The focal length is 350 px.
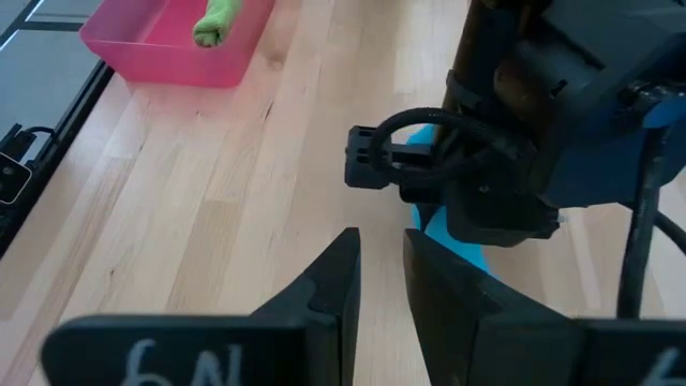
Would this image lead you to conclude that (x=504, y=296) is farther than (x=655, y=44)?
No

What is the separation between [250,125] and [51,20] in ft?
8.143

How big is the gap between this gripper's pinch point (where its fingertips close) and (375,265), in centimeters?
22.0

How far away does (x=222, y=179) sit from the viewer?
0.379 metres

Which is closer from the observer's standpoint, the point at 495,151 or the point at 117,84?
the point at 495,151

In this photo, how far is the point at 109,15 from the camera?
1.491 ft

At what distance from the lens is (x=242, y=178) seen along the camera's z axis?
1.241 feet

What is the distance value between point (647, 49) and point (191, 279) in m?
0.347

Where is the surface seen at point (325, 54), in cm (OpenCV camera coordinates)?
(-1.9, -18.6, 46.7)

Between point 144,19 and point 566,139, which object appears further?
point 144,19

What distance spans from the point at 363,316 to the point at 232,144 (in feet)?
0.790

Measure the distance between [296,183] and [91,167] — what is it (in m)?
0.242

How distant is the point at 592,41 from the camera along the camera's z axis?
5.11 inches

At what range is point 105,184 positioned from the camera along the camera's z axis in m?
0.386

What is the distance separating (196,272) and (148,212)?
9.2cm

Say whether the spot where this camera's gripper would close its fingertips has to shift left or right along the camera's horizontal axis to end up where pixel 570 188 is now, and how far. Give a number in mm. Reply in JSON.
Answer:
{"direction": "right", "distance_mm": 91}

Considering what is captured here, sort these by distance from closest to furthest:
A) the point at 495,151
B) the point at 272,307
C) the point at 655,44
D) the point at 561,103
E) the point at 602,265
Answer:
the point at 272,307 → the point at 655,44 → the point at 561,103 → the point at 495,151 → the point at 602,265

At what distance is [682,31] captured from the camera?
0.363ft

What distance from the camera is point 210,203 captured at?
366 mm

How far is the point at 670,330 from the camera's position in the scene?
0.035 m

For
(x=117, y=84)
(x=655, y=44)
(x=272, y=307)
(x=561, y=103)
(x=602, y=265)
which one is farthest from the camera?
(x=117, y=84)

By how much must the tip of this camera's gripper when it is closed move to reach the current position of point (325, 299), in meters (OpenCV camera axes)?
(-0.013, 0.002, -0.043)

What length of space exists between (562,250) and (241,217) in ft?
1.013

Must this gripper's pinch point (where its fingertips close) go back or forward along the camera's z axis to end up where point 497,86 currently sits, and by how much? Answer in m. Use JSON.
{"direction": "forward", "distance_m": 0.065}

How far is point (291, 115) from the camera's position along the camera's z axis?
0.418 meters

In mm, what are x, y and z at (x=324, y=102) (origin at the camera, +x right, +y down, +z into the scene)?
(-19, -110, 424)

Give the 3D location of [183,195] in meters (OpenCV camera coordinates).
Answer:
(-0.167, 0.003, 0.372)
